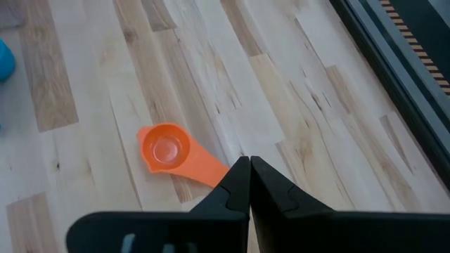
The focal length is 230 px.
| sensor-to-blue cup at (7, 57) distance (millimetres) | 287 |
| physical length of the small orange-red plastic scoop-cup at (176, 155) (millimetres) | 102 |
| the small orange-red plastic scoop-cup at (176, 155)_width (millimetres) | 52 |
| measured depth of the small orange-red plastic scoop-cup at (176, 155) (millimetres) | 295 |
